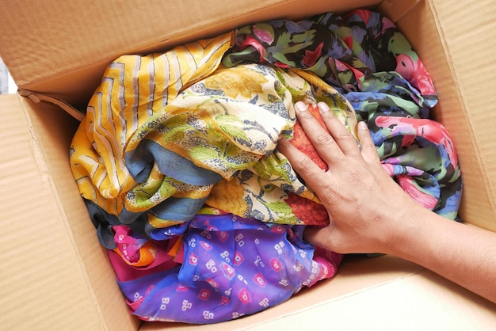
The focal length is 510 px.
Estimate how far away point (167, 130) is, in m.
0.475
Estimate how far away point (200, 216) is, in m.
0.522
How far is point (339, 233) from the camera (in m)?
0.521
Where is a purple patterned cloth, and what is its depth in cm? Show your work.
Position in the image: (224, 271)
Edges: (121, 288), (340, 255)
Span in the image = √((340 − 121)² + (288 − 255)²) = 221 px
True span ≈ 23.4 cm
Distance = focal length × true span / span in the image = 510 × 23.4 / 221 = 54.0 cm
